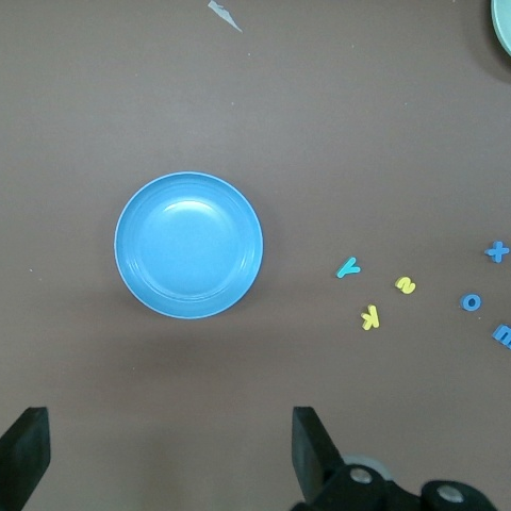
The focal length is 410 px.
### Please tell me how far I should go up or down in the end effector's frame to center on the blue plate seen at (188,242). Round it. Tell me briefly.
Shift 5 cm up.

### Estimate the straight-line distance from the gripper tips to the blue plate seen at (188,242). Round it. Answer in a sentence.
Distance from the claw tips to the blue plate seen at (188,242) is estimated at 41 cm.

